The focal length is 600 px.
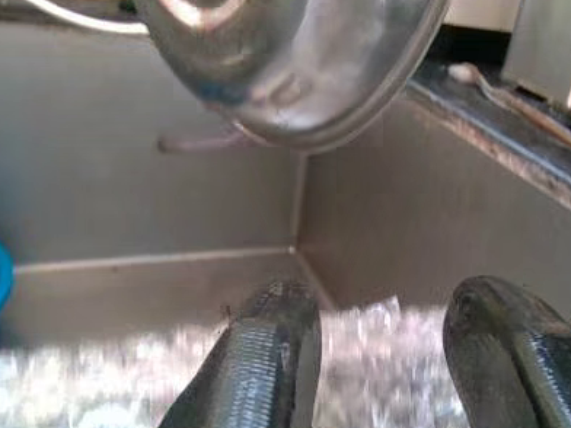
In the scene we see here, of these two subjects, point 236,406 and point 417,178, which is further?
point 417,178

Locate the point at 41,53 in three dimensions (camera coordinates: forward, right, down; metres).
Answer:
(0.479, -0.187, -0.123)

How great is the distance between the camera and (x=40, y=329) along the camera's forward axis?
0.509 m

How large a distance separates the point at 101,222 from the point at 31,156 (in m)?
0.085

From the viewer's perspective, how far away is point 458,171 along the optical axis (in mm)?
371

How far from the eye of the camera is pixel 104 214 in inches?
22.20

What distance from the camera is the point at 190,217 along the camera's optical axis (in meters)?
0.594

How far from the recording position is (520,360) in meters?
0.067

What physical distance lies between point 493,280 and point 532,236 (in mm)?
239

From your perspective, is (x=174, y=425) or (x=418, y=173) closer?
(x=174, y=425)

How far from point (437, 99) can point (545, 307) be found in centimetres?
33.8

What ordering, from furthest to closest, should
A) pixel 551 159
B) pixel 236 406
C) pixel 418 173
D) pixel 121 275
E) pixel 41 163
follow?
pixel 121 275
pixel 41 163
pixel 418 173
pixel 551 159
pixel 236 406

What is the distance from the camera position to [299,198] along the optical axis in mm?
616

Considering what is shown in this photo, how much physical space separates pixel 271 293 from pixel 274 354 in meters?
0.023

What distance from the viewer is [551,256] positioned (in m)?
0.295

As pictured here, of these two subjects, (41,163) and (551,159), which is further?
(41,163)

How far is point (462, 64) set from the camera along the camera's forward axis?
45.7 centimetres

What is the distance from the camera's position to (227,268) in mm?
612

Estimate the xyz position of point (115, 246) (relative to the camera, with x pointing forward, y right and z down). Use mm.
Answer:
(585, -164, 33)

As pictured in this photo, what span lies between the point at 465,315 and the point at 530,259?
24.4 centimetres

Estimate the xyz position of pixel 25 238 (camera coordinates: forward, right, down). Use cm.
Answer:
(55.3, -23.4, 2.3)

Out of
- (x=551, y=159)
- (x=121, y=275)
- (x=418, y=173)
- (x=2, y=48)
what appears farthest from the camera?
(x=121, y=275)

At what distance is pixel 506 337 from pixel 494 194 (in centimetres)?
28.3
